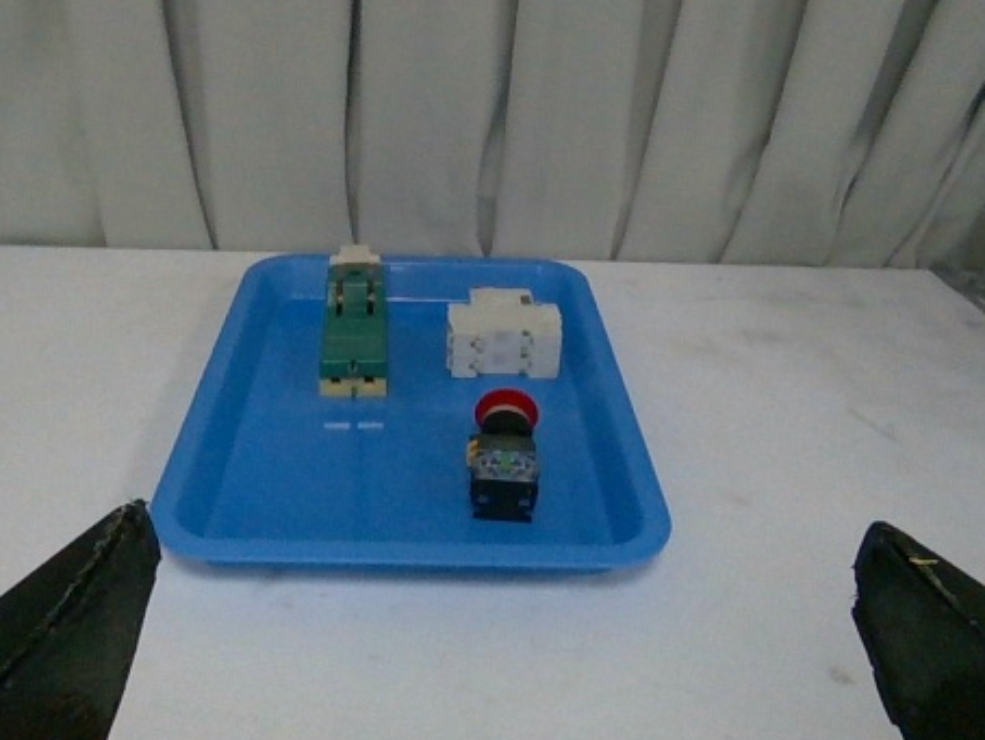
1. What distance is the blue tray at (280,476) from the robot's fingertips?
Approx. 0.418 m.
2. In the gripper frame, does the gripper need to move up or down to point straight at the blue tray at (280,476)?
Down.
